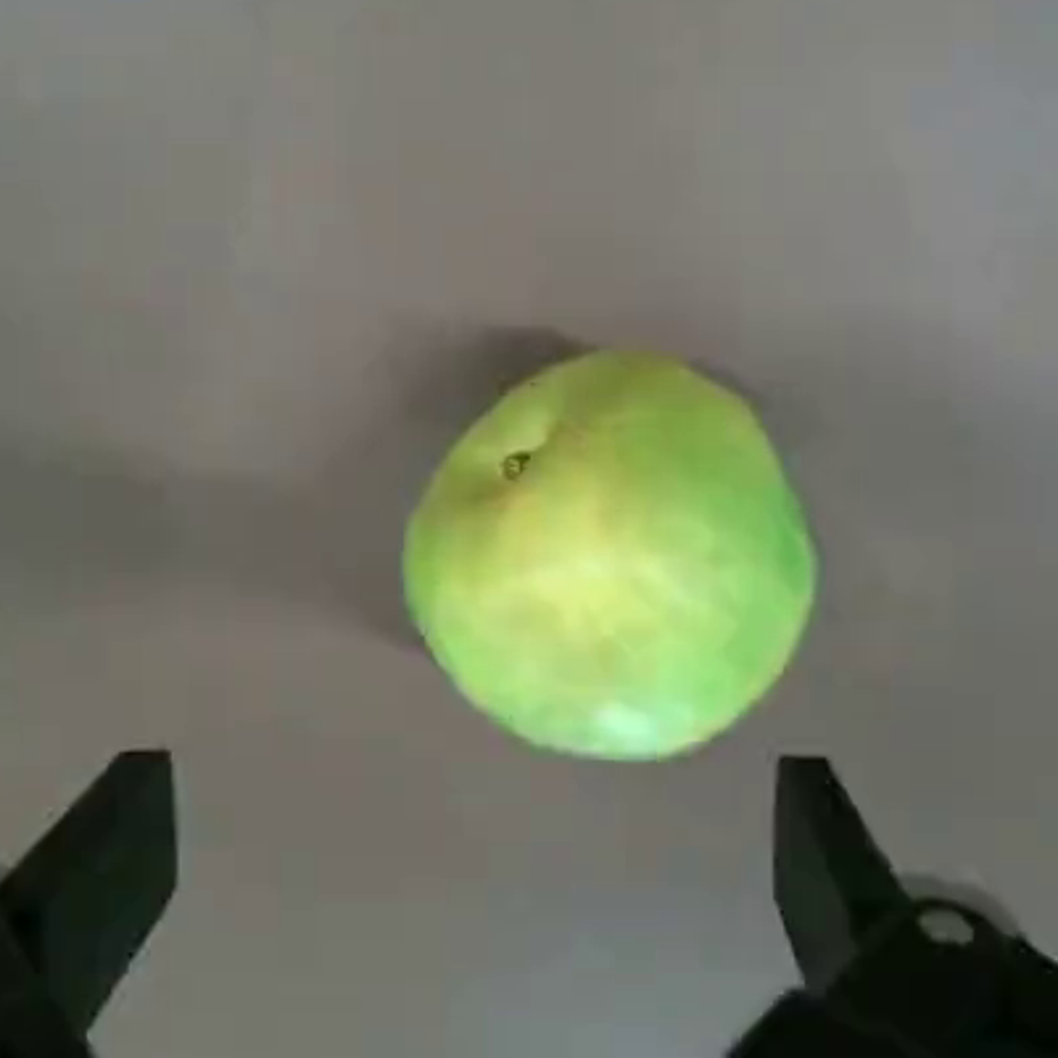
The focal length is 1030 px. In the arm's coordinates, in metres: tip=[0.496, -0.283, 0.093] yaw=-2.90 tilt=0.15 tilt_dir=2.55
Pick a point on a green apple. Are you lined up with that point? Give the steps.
Green apple: at (610, 555)
Where the gripper would land: (474, 663)
Error right in the picture: about 0.025 m
Error up in the picture: about 0.022 m
Picture right, in the arm's axes = (cos(yaw), sin(yaw)) = (cos(-2.90), sin(-2.90)) = (-0.971, -0.239)
Picture up, in the arm's axes = (-sin(yaw), cos(yaw)) = (0.239, -0.971)
Move = error right * picture right + error up * picture up = 0.025 * (-0.971, -0.239) + 0.022 * (0.239, -0.971) = (-0.019, -0.027) m
Target = tip + move = (0.496, -0.283) + (-0.019, -0.027) = (0.477, -0.310) m
Distance to move = sqrt((-0.019)^2 + (-0.027)^2) = 0.033 m
Lined up (within 0.02 m)? 0.033 >= 0.02, so no
